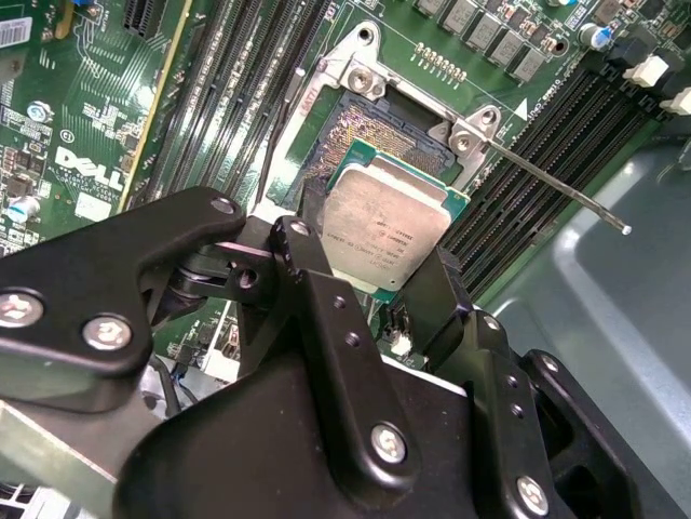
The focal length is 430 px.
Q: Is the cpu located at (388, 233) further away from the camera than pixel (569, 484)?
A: Yes.
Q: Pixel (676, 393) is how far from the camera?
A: 0.129 m.
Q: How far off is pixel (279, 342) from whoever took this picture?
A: 0.095 m.
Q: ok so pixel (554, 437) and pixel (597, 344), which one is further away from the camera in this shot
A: Pixel (597, 344).
